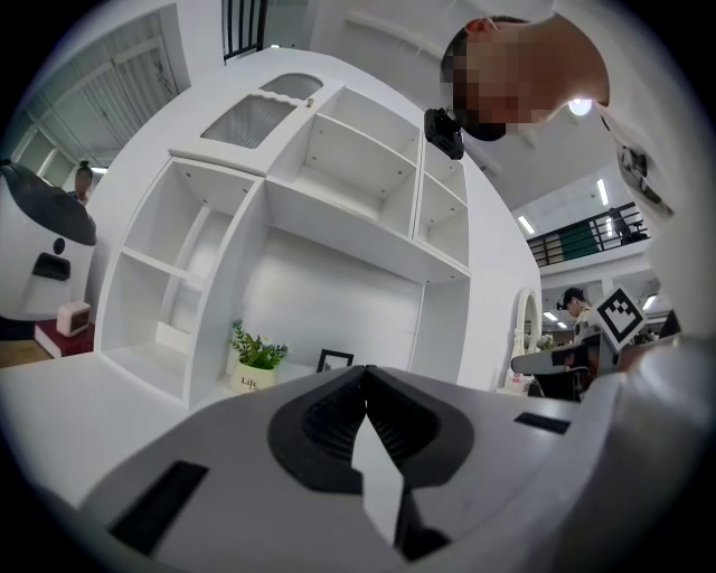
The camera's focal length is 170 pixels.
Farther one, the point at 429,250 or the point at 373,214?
point at 373,214
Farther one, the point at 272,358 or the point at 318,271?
point at 318,271
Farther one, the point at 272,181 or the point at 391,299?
point at 391,299
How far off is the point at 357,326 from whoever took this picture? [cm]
64
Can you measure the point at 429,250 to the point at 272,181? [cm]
44
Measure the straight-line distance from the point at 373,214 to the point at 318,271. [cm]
34
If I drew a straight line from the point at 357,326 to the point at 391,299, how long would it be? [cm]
18
